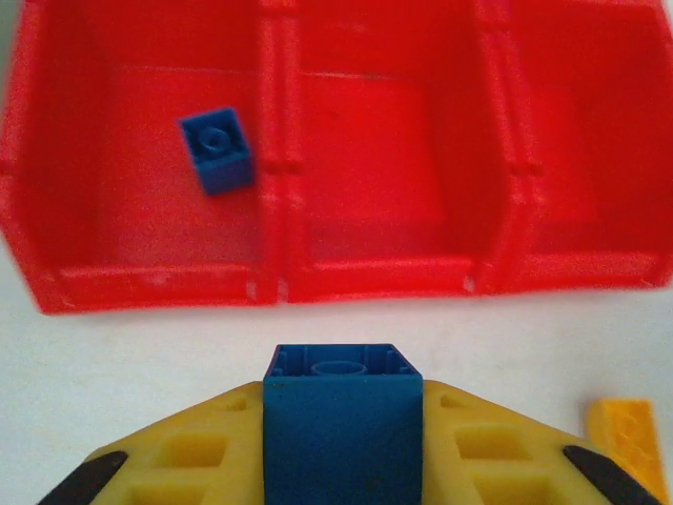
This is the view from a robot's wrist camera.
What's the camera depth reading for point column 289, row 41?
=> About 21.0 cm.
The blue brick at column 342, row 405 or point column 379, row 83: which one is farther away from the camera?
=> Point column 379, row 83 is deeper.
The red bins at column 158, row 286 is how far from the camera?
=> 20.6 cm or so.
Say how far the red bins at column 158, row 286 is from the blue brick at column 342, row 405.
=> About 16.1 cm, straight-line.
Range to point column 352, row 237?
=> Estimated at 26.7 cm.
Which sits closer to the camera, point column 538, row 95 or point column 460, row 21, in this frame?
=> The nearer one is point column 460, row 21.
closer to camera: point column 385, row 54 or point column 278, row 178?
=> It's point column 278, row 178.
